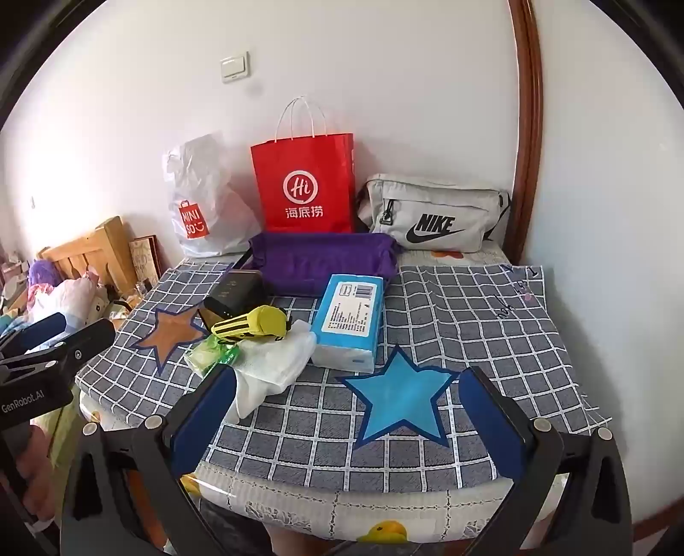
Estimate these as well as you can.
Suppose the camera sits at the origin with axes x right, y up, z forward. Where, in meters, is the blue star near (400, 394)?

(0.069, -0.135, 0.320)

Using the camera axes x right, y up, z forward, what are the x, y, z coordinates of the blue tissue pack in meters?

(-0.003, -0.049, 0.354)

